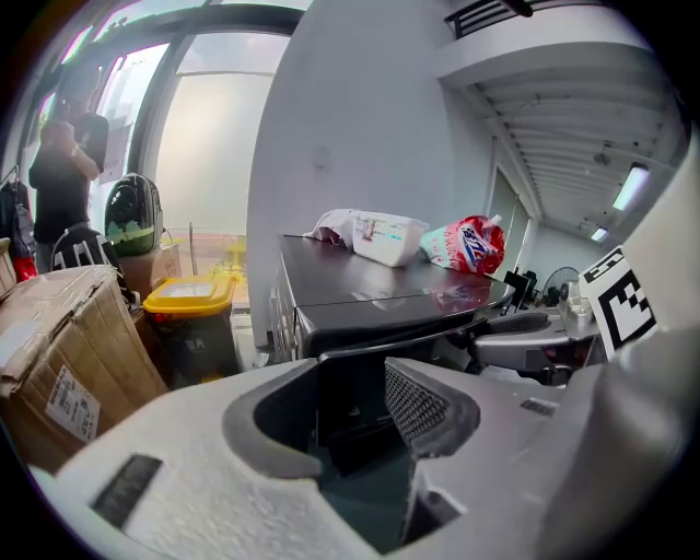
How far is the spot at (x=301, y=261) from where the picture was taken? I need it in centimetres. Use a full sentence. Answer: The estimated depth of the spot at (x=301, y=261) from the camera is 24.4 cm.
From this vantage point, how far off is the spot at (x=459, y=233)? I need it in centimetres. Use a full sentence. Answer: The range from the camera to the spot at (x=459, y=233) is 41.4 cm.
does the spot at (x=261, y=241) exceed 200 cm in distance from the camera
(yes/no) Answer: no
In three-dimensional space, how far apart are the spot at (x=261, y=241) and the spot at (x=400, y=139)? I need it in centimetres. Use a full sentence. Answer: Measured in 3D, the distance from the spot at (x=261, y=241) to the spot at (x=400, y=139) is 113.4 cm.
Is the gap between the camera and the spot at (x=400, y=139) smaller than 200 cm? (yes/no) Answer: yes
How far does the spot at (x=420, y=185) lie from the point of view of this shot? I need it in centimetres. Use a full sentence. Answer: In camera coordinates, the spot at (x=420, y=185) has a depth of 111.5 cm.
